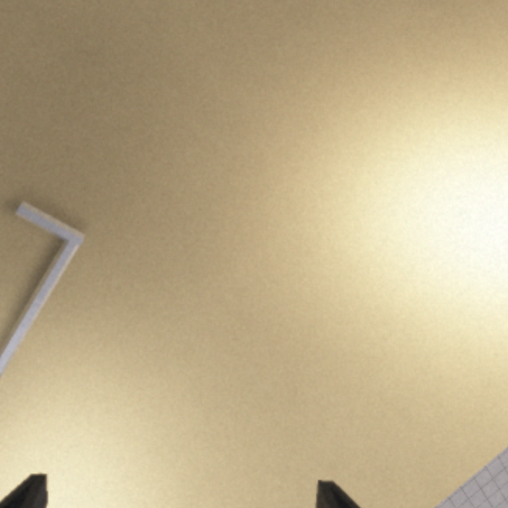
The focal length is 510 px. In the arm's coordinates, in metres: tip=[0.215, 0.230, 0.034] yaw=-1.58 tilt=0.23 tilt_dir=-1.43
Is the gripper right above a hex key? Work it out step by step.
Hex key: at (41, 289)
Going straight down, the gripper lands at: (152, 391)
Offset right in the picture ≈ -0.035 m
Offset up in the picture ≈ 0.040 m
Picture right, in the arm's axes = (cos(yaw), sin(yaw)) = (cos(-1.58), sin(-1.58)) = (-0.009, -1.000)
Picture up, in the arm's axes = (-sin(yaw), cos(yaw)) = (1.000, -0.009)
Move = offset right × picture right + offset up × picture up = -0.035 × (-0.009, -1.000) + 0.040 × (1.000, -0.009) = (0.040, 0.035) m
Target = tip + move = (0.215, 0.230) + (0.040, 0.035) = (0.255, 0.265) m
Length of the move = √(0.040² + 0.035²) = 0.053 m
Lined up (within 0.02 m)? 0.053 ≥ 0.02, so no
